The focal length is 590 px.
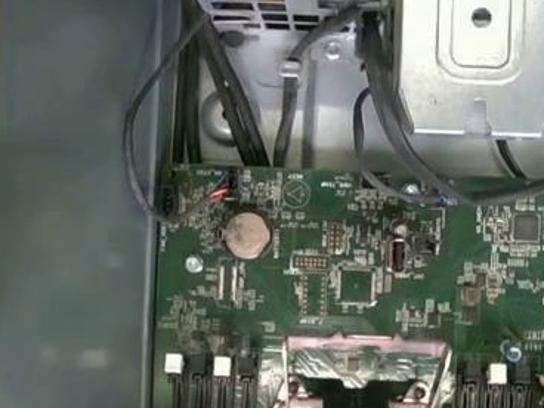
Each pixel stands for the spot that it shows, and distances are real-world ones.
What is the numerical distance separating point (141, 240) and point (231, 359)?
0.06 metres

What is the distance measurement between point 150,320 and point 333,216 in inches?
3.63

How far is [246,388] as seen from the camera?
260mm

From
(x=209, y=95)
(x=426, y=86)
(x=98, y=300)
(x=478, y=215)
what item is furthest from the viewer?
(x=209, y=95)

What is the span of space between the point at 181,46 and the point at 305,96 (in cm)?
6.3

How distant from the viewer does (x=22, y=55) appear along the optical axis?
0.470 feet

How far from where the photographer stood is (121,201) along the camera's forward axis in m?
0.23

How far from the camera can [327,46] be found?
0.27m

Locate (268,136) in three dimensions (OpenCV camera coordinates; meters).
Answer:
(-0.001, -0.032, 0.277)

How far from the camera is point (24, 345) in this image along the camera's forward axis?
15.6cm

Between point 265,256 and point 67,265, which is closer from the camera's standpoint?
point 67,265

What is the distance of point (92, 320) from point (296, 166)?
0.12 metres

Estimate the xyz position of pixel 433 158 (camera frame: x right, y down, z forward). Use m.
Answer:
(0.075, -0.021, 0.267)

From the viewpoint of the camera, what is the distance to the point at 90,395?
208 mm

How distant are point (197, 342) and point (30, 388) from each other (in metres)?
0.11

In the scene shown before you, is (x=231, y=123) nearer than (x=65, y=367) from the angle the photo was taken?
No

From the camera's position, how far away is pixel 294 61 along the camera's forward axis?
268 mm

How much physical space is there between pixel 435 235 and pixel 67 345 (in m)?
0.15

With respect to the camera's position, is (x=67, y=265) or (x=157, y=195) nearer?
(x=67, y=265)

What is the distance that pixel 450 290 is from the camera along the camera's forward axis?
0.836 ft

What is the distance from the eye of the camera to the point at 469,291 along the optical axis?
252 millimetres

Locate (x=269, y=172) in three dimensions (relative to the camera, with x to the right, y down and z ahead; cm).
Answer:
(-0.1, -1.4, 26.1)

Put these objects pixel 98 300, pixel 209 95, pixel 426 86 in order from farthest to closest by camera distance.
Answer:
pixel 209 95, pixel 98 300, pixel 426 86
